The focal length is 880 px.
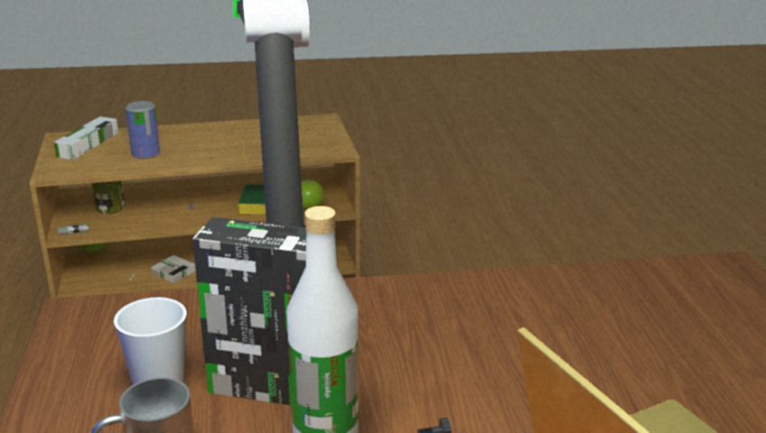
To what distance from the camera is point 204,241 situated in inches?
39.61

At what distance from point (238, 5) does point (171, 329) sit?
1.751 feet

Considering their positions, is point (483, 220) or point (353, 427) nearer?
point (353, 427)

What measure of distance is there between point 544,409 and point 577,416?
7.2cm

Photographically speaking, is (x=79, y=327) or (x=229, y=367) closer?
(x=229, y=367)

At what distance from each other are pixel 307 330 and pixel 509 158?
3.234 m

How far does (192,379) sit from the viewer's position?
3.716 ft

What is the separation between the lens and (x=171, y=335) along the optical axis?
1.039m

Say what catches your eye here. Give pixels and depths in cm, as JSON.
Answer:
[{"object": "box", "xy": [247, 305], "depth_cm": 103.3}, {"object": "bottle", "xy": [322, 337], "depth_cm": 91.5}]

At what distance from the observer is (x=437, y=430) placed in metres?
1.020

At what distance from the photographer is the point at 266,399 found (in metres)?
1.091

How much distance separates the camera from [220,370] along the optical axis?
3.564ft

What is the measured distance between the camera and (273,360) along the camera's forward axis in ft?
3.481

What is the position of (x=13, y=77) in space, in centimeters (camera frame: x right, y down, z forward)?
(-212.7, -80.2, 505.5)

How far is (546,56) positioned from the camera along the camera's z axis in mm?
5532

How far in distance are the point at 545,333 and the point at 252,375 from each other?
1.373ft

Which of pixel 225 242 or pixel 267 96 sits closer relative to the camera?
pixel 225 242

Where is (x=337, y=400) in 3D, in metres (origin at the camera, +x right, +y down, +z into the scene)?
(-0.050, 0.201, 0.956)
